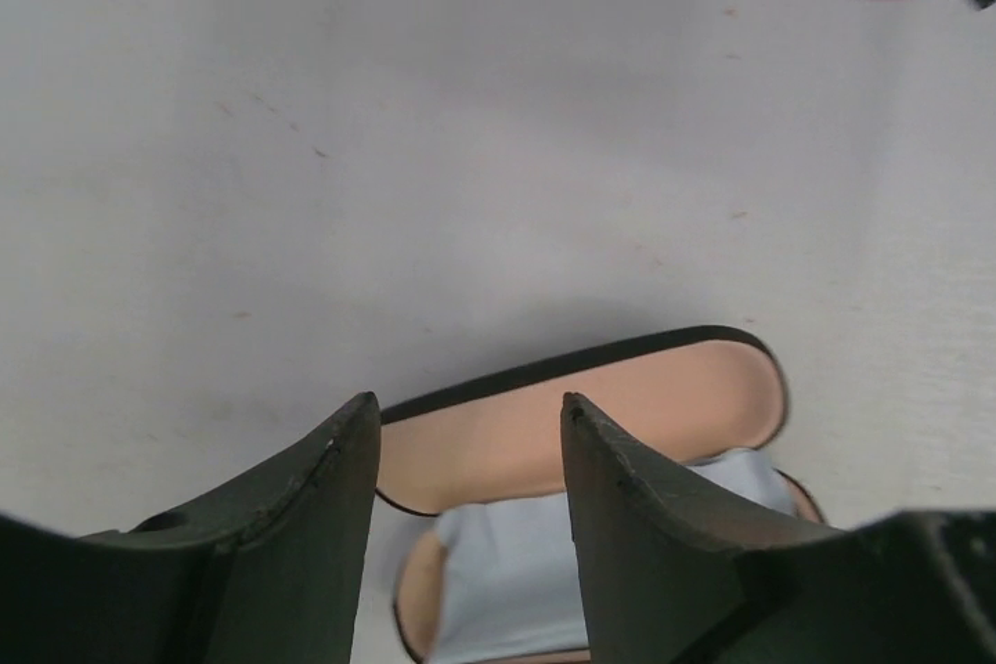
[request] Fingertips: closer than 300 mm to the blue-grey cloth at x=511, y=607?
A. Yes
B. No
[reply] A
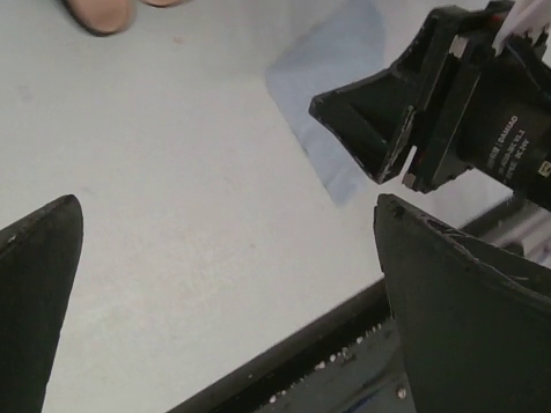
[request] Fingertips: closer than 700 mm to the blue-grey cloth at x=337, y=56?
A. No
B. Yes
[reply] B
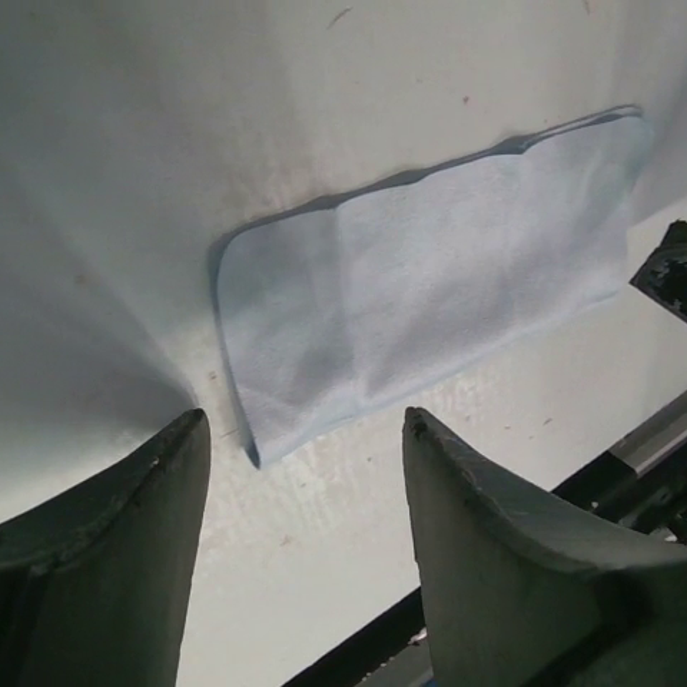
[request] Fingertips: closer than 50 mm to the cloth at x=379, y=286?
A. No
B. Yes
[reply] B
